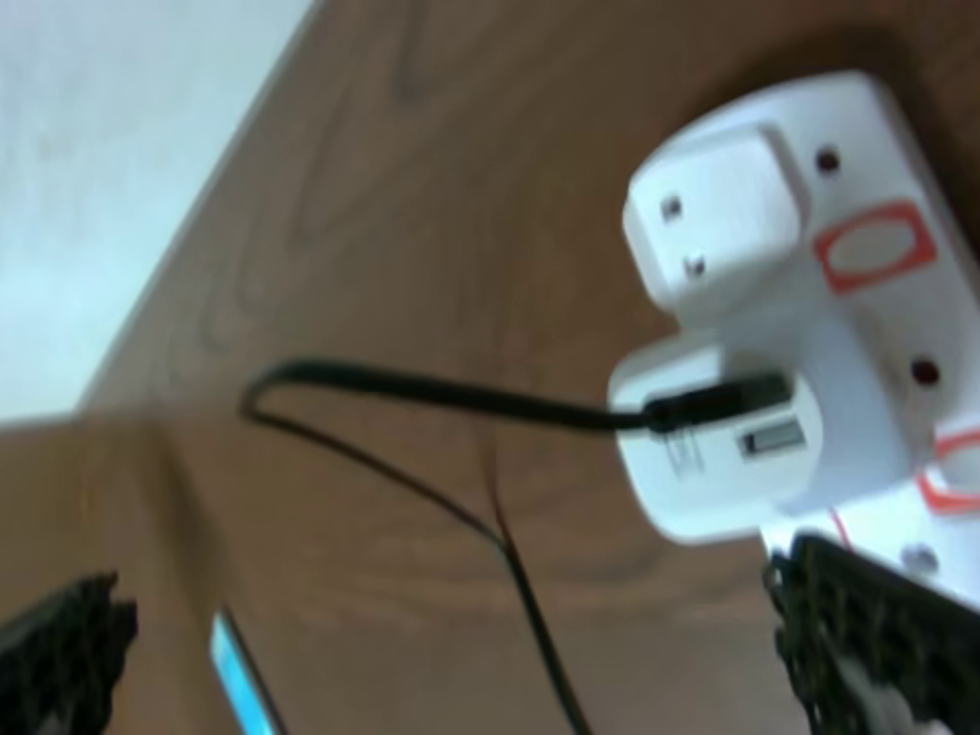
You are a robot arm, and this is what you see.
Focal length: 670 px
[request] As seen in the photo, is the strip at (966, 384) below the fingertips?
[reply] Nope.
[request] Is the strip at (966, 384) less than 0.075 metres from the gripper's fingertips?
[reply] Nope.
